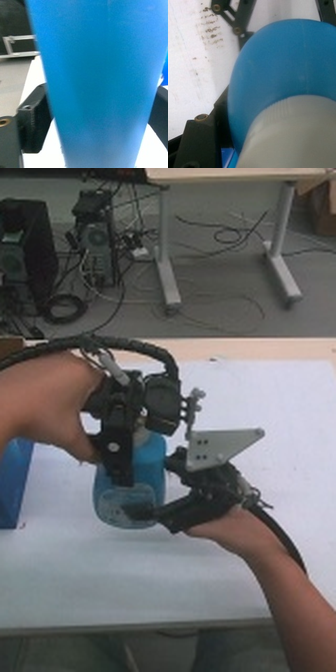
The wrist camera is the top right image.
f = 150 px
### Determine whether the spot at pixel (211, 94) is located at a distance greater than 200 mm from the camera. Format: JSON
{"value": true}

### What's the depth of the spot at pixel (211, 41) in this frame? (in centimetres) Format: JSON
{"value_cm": 29.9}

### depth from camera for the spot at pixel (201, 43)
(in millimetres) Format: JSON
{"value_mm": 304}

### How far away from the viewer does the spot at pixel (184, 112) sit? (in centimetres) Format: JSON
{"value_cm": 36.8}

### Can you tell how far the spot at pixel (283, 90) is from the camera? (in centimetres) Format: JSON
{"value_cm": 7.7}

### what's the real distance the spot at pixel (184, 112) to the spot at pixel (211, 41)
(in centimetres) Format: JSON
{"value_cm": 17.8}

